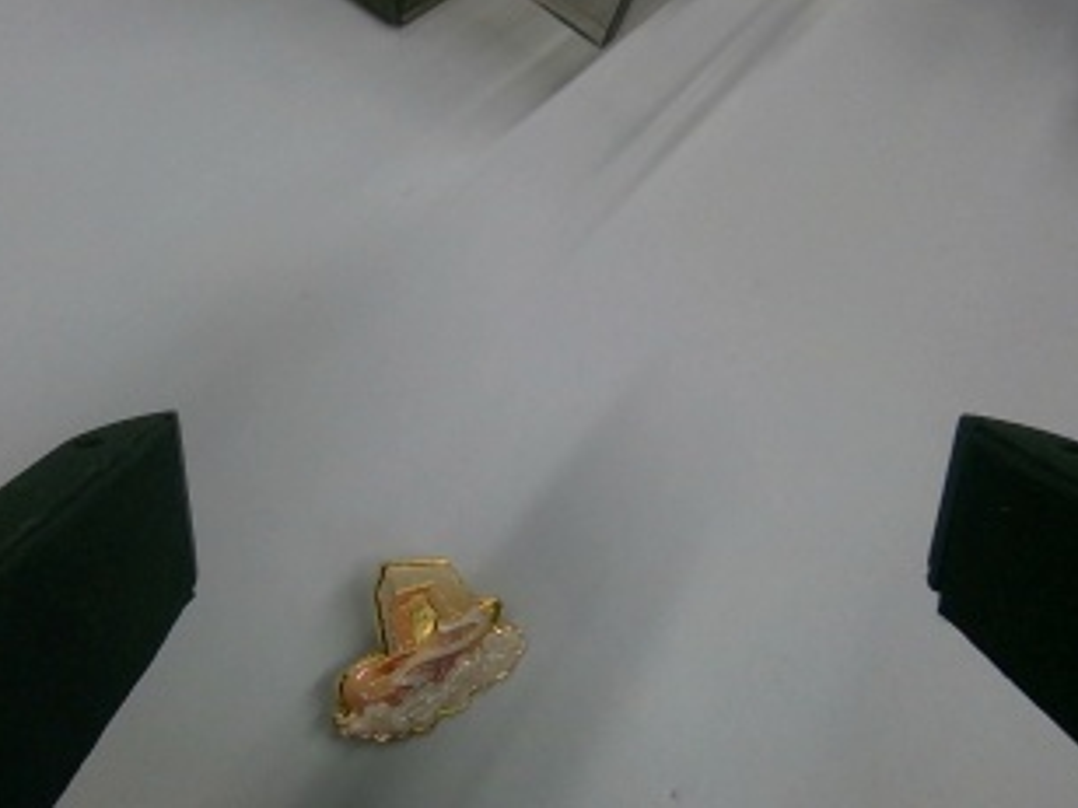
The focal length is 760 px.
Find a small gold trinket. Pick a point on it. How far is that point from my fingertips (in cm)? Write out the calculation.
Where the fingertips would meet: at (558, 438), depth ≈ 11.4 cm
Small gold trinket: at (449, 645), depth ≈ 14.9 cm
Ahead = object depth - fingertip depth = 14.9 - 11.4 = 3.5 cm
Right of the fingertips ≈ -1.8 cm
Down from the fingertips ≈ 4.3 cm
Total distance = √(ahead² + right² + down²) = √(3.5² + (-1.8)² + 4.3²) = 5.8 cm
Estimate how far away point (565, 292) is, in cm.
20.5
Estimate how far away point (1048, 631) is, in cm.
7.5
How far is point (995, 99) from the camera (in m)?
0.289
